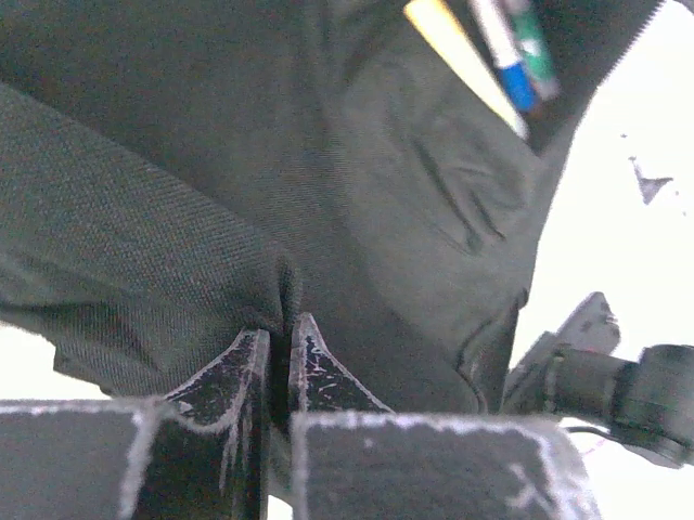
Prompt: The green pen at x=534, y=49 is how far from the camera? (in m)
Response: It's 0.33 m away.

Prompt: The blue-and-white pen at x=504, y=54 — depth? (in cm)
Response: I'd say 33 cm.

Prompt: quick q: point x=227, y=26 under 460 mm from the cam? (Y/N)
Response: Y.

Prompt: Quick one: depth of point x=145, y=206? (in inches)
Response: I'd say 5 in.

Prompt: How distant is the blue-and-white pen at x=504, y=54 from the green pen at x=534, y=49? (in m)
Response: Close to 0.02 m.

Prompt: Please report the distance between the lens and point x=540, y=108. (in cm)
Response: I'd estimate 34 cm.

